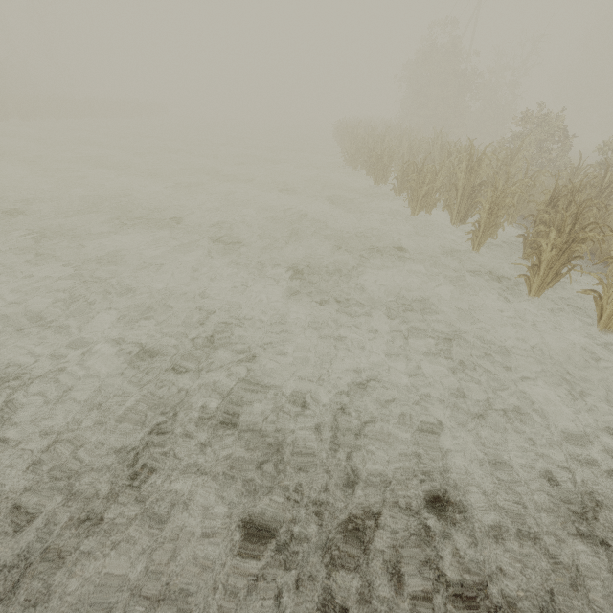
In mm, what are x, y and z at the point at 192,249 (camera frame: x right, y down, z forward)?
(-2264, -1137, 6113)

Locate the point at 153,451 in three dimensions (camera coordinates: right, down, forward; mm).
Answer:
(-1275, 1211, 2559)

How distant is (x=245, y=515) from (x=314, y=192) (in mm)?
10427

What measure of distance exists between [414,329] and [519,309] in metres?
1.99

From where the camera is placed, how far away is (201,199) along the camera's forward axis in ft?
30.3

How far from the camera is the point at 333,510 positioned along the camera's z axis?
89.3 inches

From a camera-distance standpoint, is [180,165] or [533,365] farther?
[180,165]

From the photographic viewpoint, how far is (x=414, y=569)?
78.8 inches

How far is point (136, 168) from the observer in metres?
12.9

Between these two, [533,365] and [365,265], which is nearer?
[533,365]

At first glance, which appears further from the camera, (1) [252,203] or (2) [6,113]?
(2) [6,113]

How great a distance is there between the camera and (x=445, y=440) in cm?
282

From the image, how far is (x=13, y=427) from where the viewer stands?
2.66 meters

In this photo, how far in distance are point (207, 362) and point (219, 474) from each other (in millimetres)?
1328

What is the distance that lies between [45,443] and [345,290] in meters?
4.02

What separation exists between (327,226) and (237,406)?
578 centimetres

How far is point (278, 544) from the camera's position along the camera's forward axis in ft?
6.79

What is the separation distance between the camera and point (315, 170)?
14.8 meters

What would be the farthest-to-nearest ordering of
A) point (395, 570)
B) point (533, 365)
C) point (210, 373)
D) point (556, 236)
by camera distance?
point (556, 236) → point (533, 365) → point (210, 373) → point (395, 570)

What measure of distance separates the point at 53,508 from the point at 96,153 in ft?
61.2

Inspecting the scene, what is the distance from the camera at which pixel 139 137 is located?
933 inches

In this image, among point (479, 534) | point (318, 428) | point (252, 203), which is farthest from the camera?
point (252, 203)
